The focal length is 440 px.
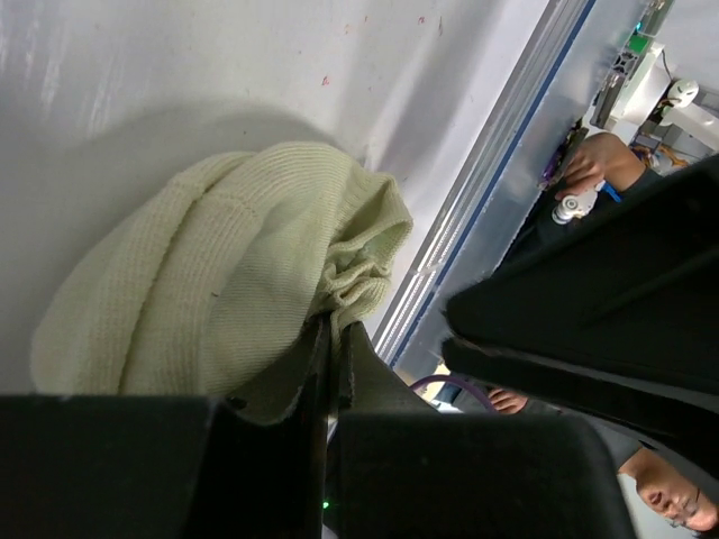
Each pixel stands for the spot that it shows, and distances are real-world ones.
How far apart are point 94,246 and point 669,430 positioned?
172 mm

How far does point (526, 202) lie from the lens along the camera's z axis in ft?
1.995

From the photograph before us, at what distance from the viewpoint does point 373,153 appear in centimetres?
14.2

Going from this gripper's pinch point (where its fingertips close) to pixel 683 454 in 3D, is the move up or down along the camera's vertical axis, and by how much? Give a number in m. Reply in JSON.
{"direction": "down", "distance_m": 0.041}

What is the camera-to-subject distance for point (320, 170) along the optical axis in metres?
0.102

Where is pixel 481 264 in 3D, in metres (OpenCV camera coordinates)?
(0.147, -0.010, 0.522)

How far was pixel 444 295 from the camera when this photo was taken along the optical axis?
390 millimetres

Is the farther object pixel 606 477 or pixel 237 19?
pixel 237 19

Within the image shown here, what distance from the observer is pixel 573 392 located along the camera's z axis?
0.154 metres

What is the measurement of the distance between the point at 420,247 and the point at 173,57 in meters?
0.204

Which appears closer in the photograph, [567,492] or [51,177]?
[567,492]

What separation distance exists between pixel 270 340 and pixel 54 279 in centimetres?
4.8

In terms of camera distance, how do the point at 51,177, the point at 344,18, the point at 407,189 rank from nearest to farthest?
the point at 51,177, the point at 344,18, the point at 407,189

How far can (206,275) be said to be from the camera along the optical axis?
7.6cm

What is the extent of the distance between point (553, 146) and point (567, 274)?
46.0 cm

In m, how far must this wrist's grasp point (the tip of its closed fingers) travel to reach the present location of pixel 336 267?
0.024

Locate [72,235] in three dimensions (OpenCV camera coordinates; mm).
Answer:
(-44, -6, 68)

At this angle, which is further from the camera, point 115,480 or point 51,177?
point 51,177

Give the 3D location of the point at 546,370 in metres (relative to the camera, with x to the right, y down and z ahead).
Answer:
(0.068, 0.035, 0.157)

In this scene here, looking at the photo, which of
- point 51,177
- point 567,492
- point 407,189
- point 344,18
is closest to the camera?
point 567,492

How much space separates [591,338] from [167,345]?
0.308 ft

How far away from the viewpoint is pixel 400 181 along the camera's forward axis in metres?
0.175

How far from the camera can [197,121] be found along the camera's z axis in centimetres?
7.6

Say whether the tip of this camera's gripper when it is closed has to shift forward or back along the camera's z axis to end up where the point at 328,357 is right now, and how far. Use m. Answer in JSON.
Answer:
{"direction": "back", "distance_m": 0.048}

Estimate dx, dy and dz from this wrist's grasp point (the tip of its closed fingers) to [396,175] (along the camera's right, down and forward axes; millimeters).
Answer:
(20, -55, 18)

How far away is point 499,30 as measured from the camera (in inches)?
7.05

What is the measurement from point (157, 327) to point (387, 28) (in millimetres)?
90
